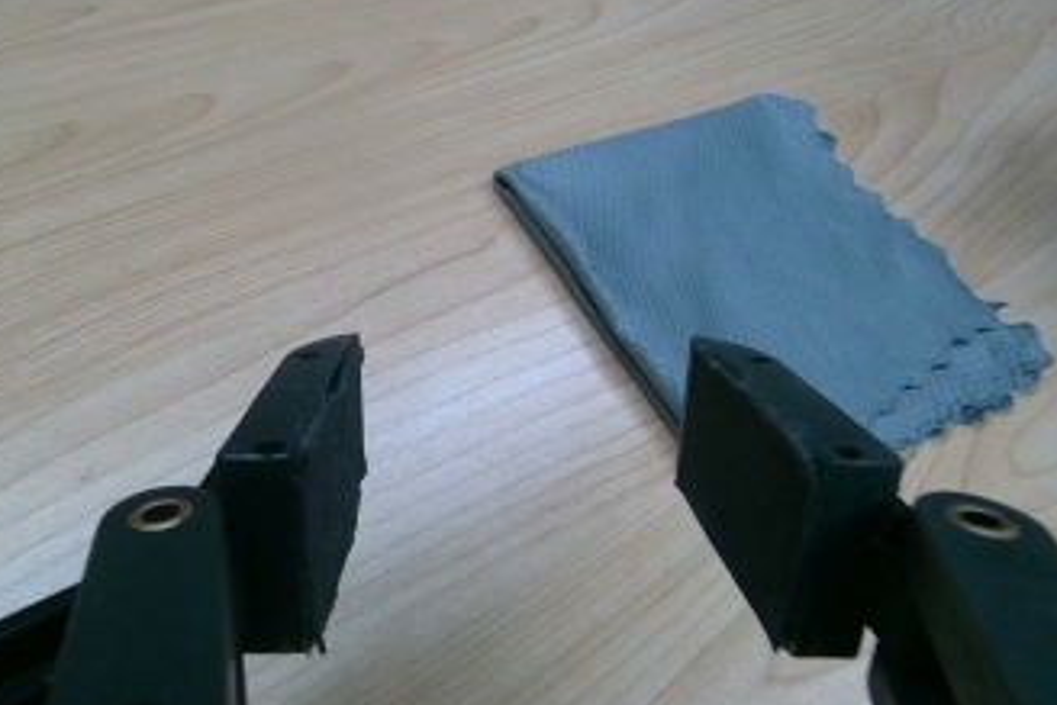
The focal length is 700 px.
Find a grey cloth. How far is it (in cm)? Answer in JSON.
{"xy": [713, 233], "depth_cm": 21.4}
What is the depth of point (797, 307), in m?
0.201
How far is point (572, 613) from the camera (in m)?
0.145
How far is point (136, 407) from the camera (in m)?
0.159
